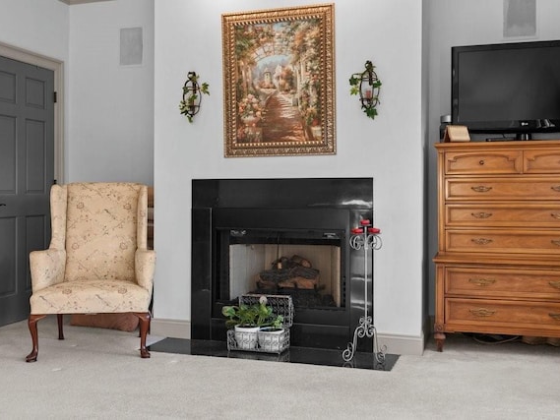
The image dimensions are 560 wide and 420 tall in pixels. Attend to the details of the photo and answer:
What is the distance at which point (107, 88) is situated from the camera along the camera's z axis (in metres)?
5.80

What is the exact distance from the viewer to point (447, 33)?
16.2 ft

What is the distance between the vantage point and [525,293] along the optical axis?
13.7 ft

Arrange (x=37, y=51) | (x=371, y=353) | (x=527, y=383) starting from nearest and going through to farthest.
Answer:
1. (x=527, y=383)
2. (x=371, y=353)
3. (x=37, y=51)

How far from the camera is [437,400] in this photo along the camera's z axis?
10.7 ft

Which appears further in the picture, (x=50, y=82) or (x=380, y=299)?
(x=50, y=82)

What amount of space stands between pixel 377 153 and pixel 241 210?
1035 mm

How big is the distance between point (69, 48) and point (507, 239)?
413 centimetres

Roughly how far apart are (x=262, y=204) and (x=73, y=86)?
245 centimetres

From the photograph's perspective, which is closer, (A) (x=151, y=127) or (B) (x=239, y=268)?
(B) (x=239, y=268)

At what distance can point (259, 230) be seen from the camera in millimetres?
4624

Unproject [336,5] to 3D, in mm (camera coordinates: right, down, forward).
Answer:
(380, -1389, 4417)

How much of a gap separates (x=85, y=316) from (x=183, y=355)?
4.23 ft

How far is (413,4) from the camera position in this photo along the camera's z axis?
4.25 meters

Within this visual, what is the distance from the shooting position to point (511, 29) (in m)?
4.78

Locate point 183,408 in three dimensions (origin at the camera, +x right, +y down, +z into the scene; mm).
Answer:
(-465, 957, 3129)

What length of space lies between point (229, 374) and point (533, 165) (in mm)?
2321

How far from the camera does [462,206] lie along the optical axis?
4.31 metres

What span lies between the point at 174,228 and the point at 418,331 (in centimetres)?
190

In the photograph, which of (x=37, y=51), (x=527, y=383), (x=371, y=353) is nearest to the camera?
(x=527, y=383)

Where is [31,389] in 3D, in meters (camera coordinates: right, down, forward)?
(-1.32, 0.95, 3.45)

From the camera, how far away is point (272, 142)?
4574 mm
